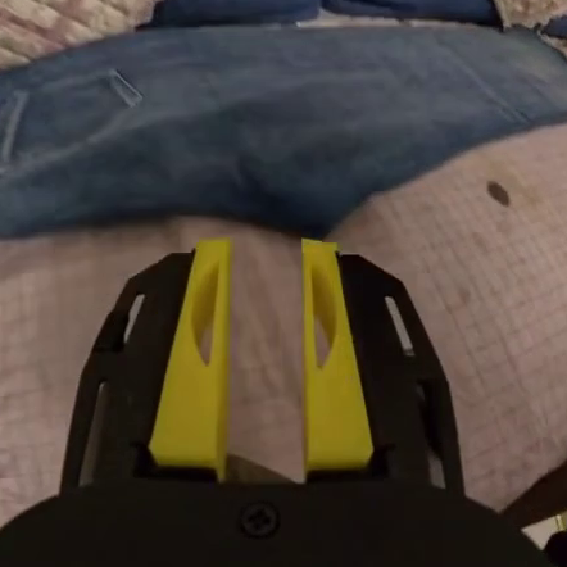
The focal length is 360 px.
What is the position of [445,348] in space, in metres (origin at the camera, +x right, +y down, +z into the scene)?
(0.165, 0.068, 0.347)

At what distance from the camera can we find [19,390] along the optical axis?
27.6 centimetres

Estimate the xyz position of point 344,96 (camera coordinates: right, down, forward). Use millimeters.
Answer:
(94, -276, 489)

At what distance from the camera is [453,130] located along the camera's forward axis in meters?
0.492

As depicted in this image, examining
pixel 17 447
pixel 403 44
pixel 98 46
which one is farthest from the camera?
pixel 403 44

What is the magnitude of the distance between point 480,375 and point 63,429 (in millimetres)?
400

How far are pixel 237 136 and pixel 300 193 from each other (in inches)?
4.33

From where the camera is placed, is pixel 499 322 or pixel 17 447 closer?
pixel 17 447

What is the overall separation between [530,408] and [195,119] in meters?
0.522

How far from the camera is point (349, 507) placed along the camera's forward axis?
2.12 inches

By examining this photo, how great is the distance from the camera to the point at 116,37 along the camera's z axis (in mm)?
479

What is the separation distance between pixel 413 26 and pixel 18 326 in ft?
3.019

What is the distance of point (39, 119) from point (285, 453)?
0.522m

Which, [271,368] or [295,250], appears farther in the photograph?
[295,250]

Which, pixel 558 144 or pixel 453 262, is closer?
pixel 453 262

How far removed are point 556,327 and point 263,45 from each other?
0.621 meters

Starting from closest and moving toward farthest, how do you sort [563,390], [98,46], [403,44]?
1. [563,390]
2. [98,46]
3. [403,44]

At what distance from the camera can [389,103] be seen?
49.8 centimetres

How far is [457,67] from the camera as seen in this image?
589 millimetres

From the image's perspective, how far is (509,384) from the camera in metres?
0.339

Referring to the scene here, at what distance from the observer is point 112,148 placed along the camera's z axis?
15.08 inches

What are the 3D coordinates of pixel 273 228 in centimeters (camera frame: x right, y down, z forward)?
(-1.0, -5.8, 38.0)

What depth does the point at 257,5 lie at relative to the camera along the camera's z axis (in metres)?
0.547
